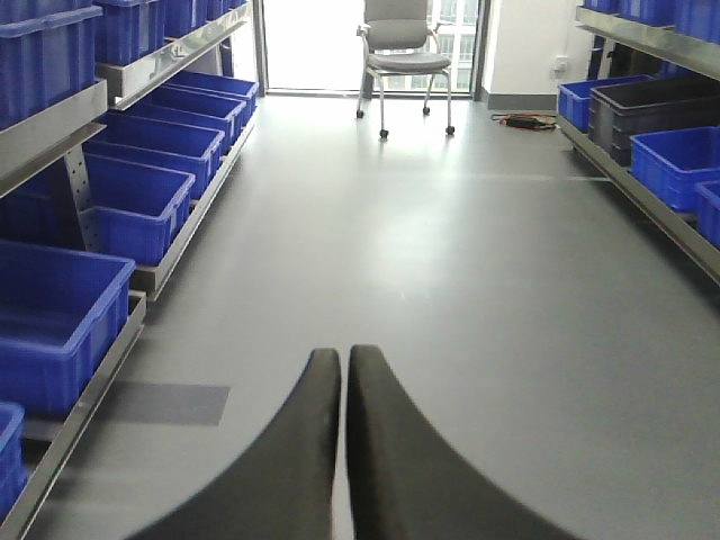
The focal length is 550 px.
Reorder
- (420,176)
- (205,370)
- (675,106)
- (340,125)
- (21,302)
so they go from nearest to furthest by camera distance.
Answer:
1. (21,302)
2. (205,370)
3. (675,106)
4. (420,176)
5. (340,125)

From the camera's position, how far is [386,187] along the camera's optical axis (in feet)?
8.868

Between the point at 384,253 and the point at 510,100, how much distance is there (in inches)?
94.38

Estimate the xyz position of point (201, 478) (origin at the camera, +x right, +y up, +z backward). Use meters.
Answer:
(-0.318, -0.512, -1.227)

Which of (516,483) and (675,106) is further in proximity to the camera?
(675,106)

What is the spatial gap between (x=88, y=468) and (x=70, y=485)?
50mm

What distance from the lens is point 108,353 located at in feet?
4.115

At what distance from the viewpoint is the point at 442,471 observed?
7.3cm

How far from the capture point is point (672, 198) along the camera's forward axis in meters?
1.928

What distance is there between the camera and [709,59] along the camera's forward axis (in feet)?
5.688

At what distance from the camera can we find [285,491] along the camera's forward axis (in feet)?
0.220

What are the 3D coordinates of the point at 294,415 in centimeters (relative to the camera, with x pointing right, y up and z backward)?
(-0.8, -2.7, -8.7)

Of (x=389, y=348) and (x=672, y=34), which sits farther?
(x=672, y=34)

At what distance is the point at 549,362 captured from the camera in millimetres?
1556

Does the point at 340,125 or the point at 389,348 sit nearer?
the point at 389,348

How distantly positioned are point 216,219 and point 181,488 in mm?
1362

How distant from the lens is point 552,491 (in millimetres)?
1190

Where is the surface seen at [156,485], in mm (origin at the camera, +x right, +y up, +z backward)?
(-412, -520, -1214)

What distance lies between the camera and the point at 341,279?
1.959 meters

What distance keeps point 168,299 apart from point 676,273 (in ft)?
5.737

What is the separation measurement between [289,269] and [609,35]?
1771 millimetres

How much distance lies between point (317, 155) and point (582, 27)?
1.504m

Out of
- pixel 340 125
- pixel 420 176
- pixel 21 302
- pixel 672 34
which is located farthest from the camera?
pixel 340 125
